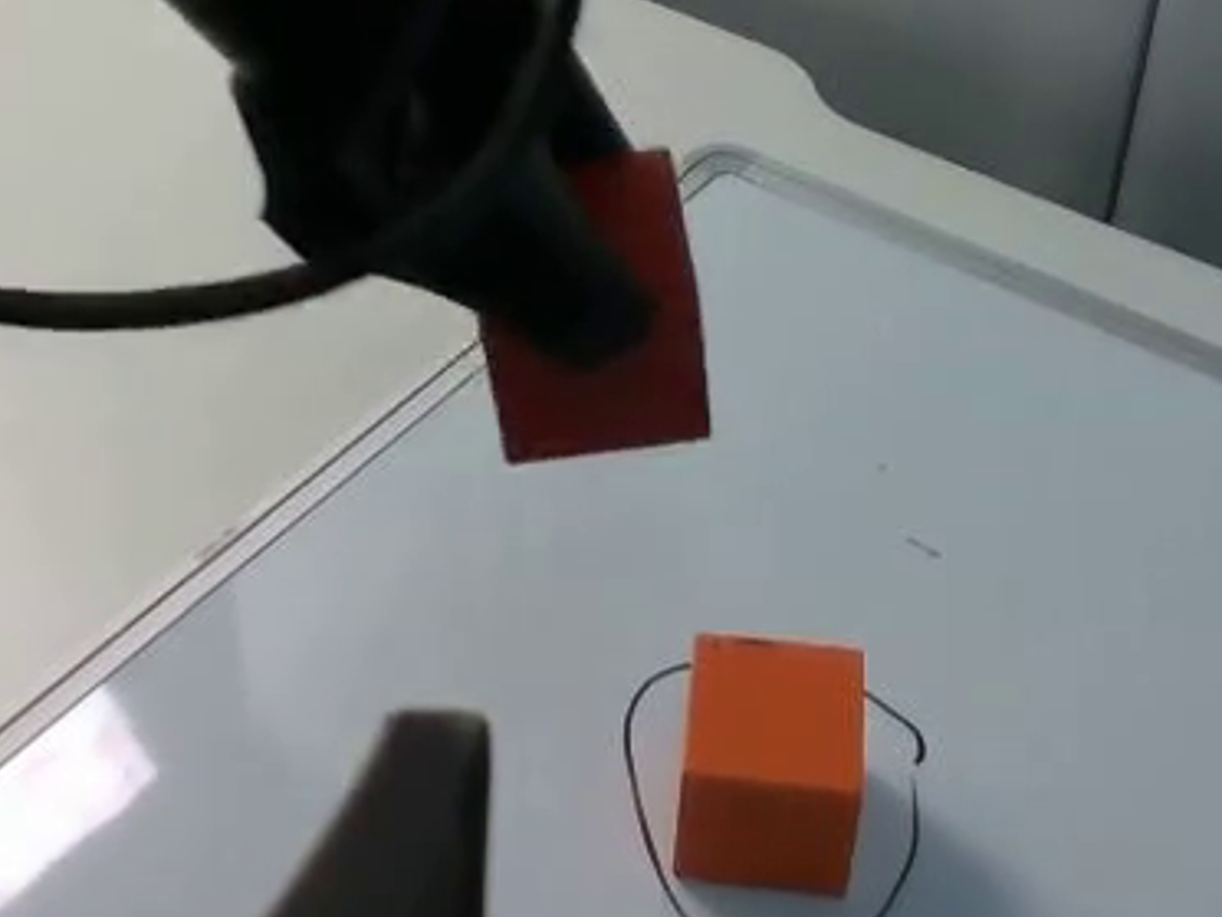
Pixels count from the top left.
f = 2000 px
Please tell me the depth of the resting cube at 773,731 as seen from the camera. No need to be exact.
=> approximately 21 in
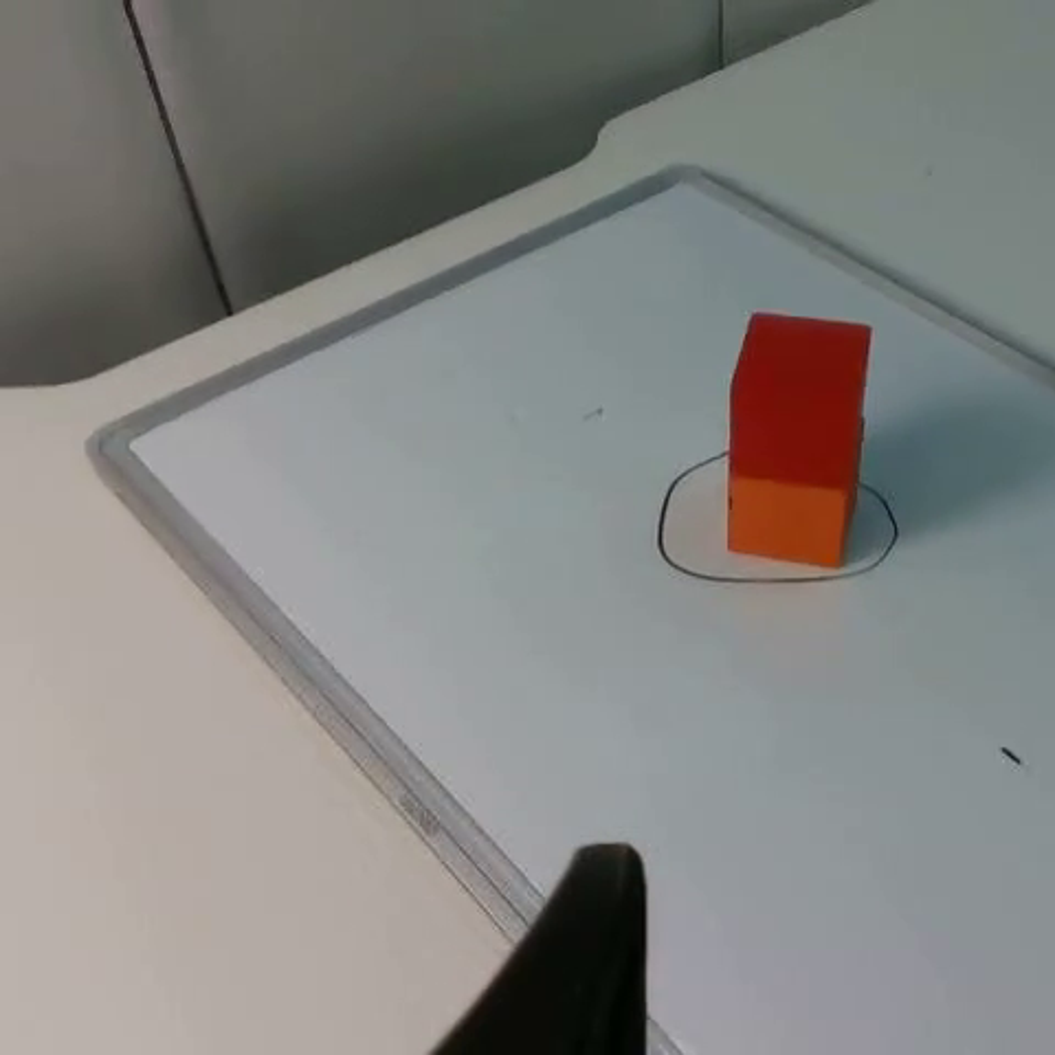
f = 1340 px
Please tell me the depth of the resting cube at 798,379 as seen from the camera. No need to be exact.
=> approximately 21 in
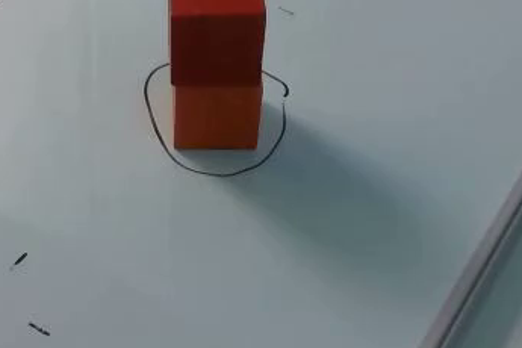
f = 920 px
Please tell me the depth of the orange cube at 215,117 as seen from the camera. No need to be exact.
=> approximately 21 in
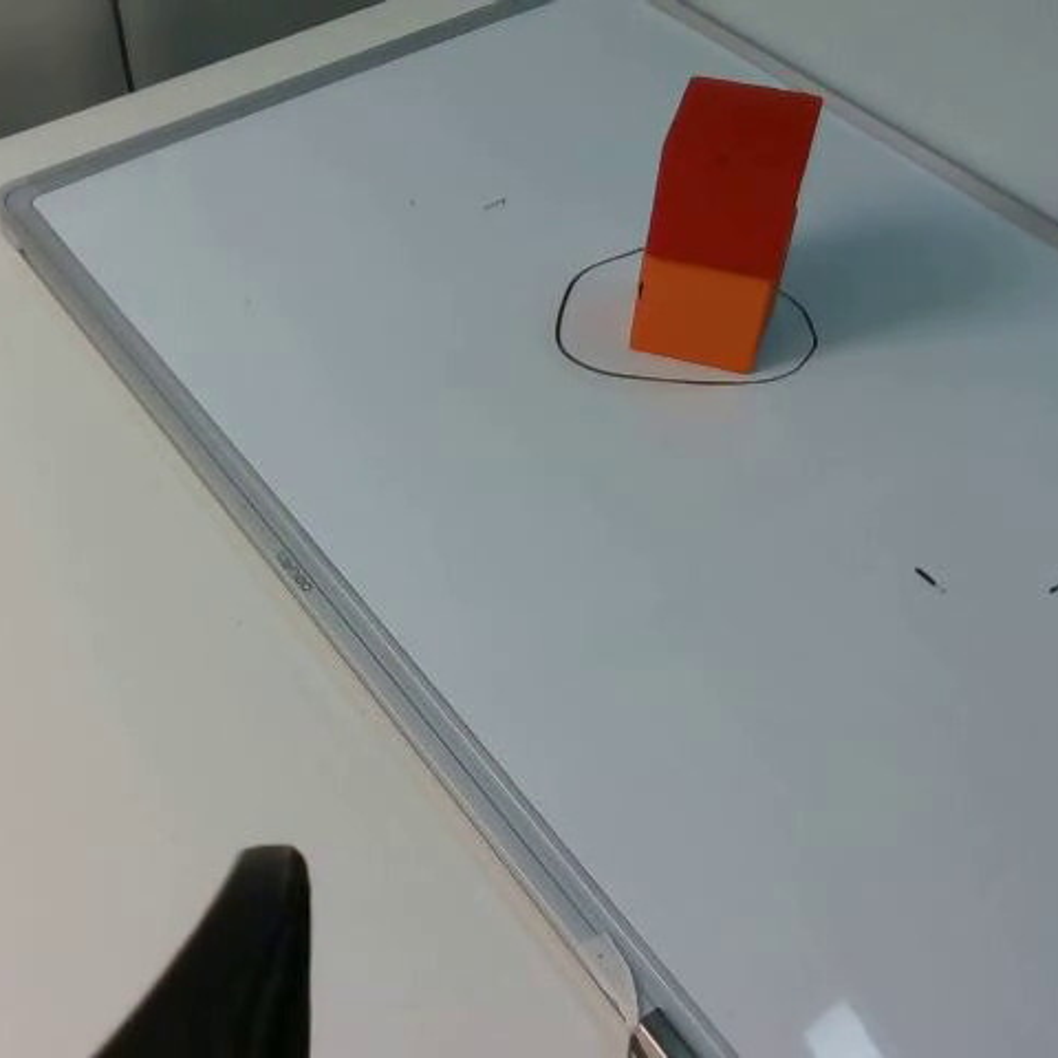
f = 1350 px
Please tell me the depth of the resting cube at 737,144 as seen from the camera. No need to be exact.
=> approximately 19 in
